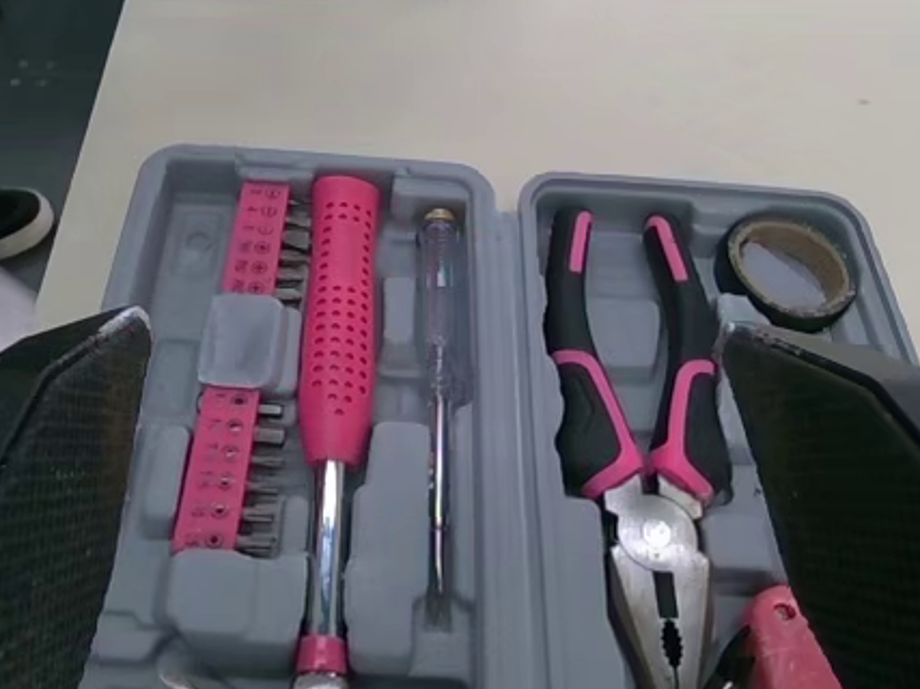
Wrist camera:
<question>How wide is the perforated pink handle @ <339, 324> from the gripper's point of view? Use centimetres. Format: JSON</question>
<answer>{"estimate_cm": 2.1}</answer>
